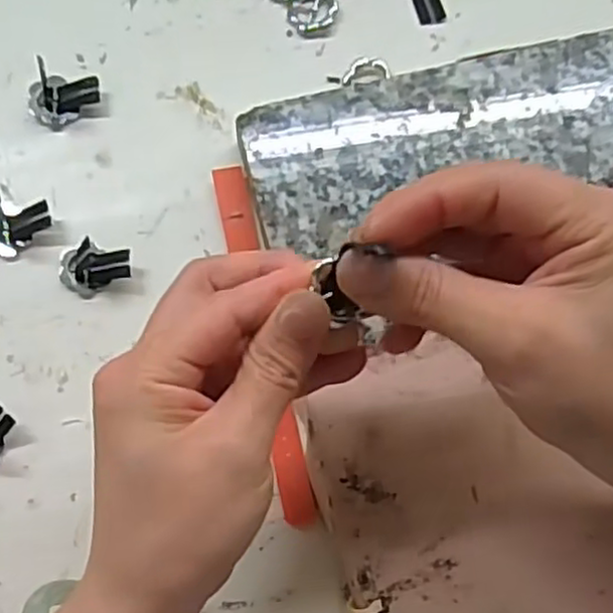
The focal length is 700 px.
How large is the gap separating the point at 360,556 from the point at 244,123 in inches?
8.09

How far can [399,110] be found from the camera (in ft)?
1.160

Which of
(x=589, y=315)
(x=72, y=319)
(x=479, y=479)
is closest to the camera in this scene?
(x=589, y=315)

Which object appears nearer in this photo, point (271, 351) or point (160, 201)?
point (271, 351)

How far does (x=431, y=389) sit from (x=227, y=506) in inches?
4.97

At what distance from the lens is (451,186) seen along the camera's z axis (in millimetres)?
217

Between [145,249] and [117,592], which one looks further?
[145,249]

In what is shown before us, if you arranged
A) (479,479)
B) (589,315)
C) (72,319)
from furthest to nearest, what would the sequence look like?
(72,319) → (479,479) → (589,315)

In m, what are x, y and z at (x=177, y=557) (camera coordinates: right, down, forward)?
(-0.040, 0.077, 0.205)

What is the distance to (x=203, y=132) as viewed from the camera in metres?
0.377

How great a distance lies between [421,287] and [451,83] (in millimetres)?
170

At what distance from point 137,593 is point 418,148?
0.237 meters

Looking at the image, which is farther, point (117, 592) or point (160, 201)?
point (160, 201)

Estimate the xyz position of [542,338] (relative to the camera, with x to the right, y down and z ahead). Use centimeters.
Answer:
(6.8, 1.1, 20.6)

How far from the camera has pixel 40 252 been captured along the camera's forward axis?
1.161ft

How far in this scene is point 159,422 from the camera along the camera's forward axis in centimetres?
21.3

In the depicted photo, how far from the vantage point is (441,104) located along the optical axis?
0.355 metres

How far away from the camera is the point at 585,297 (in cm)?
21.0

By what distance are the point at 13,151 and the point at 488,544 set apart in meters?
0.294

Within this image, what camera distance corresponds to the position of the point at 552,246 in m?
0.217

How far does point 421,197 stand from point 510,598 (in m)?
0.174

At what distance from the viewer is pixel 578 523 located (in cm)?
28.9

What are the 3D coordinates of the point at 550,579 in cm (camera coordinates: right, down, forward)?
(10.4, 11.6, 28.3)
